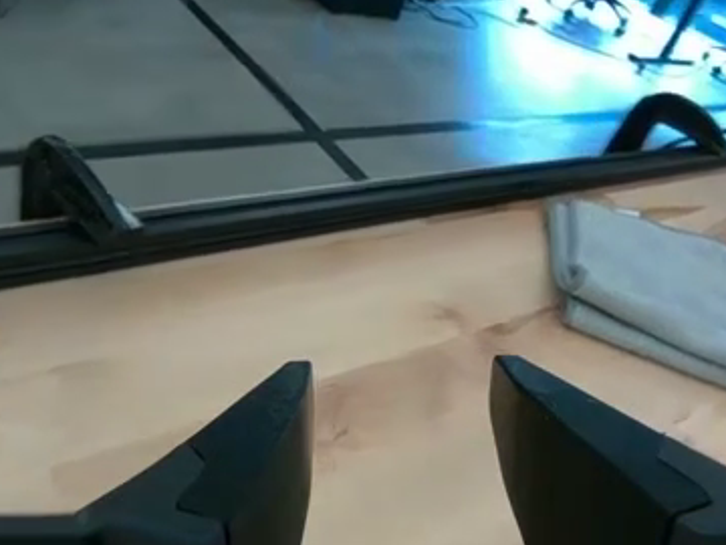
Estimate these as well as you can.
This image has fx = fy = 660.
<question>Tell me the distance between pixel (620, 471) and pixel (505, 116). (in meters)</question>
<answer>roughly 2.89 meters</answer>
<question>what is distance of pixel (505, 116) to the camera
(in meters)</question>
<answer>roughly 2.81 meters</answer>
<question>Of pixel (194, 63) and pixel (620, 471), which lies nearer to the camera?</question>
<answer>pixel (620, 471)</answer>
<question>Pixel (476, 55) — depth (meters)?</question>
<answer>roughly 3.33 meters</answer>
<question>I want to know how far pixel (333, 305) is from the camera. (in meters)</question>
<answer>roughly 0.34 meters</answer>
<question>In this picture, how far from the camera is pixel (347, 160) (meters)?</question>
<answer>roughly 2.12 meters</answer>
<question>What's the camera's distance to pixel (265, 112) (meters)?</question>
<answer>roughly 2.24 meters</answer>
